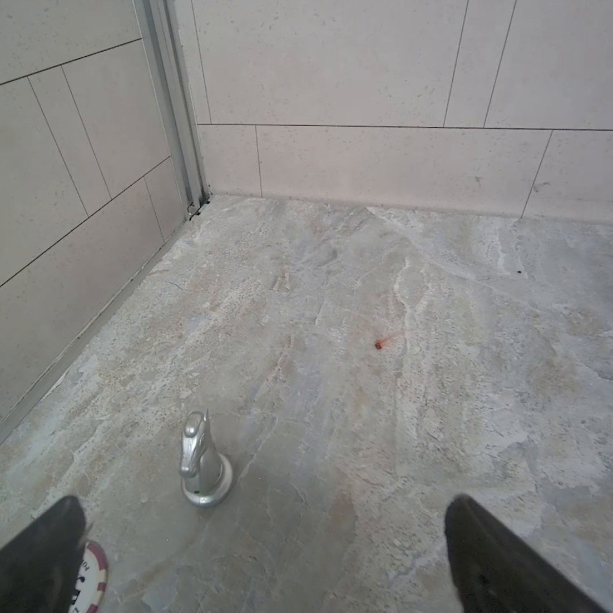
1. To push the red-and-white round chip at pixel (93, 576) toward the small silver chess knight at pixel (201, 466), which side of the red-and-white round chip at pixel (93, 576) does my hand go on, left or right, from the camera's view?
left
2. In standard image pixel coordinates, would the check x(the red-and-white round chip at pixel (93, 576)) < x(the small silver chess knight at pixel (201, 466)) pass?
yes
